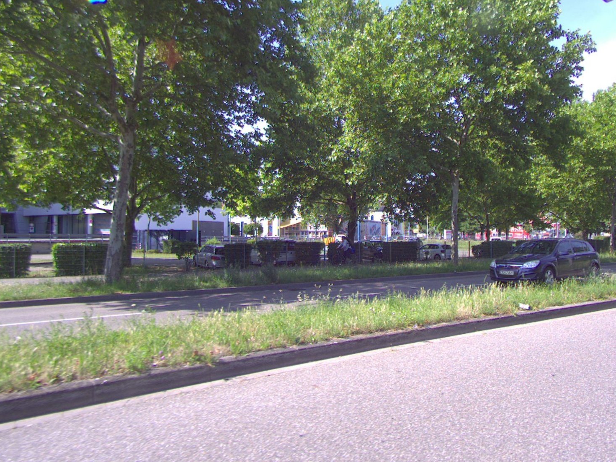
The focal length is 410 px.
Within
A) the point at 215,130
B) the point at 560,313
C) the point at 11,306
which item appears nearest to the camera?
the point at 560,313

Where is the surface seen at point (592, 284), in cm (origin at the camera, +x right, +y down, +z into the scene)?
(593, 107, 836)

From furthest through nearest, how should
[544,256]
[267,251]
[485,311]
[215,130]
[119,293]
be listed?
[267,251], [215,130], [544,256], [119,293], [485,311]

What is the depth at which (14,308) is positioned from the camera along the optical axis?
939 centimetres

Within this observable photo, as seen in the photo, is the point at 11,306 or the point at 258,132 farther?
the point at 258,132

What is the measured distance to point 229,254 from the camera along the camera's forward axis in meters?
22.4

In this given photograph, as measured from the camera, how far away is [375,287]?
12.3m

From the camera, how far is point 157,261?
28.0 m

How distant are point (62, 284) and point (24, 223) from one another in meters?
73.6

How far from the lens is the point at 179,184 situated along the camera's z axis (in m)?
21.2

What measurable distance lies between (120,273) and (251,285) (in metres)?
4.02

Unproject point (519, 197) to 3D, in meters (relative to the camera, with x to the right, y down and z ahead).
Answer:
(17.50, -2.70, 33.44)

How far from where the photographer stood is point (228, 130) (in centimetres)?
1640

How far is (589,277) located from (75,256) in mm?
19592

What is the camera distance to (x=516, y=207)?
34.8m

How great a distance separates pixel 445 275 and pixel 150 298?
422 inches

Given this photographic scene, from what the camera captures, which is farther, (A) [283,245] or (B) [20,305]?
(A) [283,245]

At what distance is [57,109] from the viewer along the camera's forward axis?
13.2m

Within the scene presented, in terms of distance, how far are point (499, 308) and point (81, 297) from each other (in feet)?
32.2

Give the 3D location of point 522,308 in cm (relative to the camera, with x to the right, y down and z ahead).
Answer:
(365, 127, 688)

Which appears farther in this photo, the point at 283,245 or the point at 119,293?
the point at 283,245

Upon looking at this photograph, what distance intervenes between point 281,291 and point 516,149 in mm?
16035

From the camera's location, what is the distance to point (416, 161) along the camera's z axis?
18.5 m
